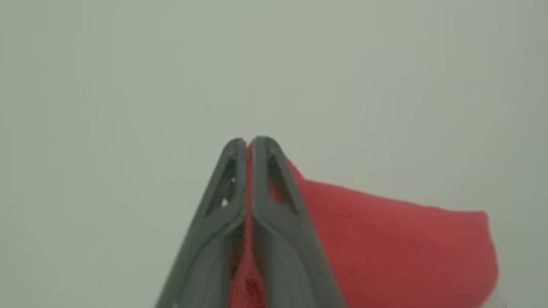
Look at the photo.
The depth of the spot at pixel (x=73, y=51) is 0.36m.
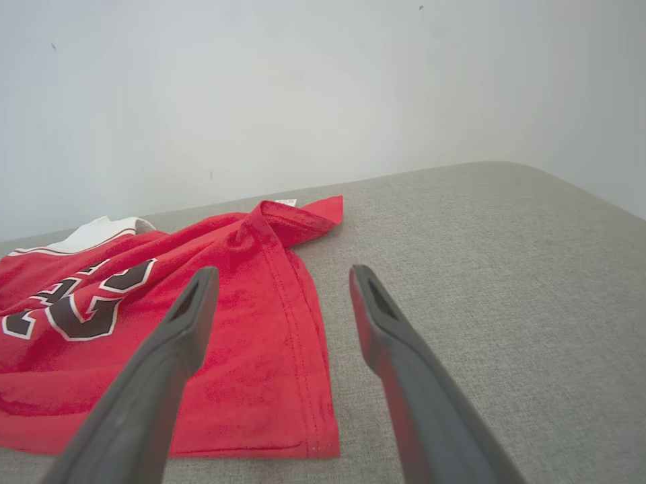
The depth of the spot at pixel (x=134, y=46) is 0.51m.
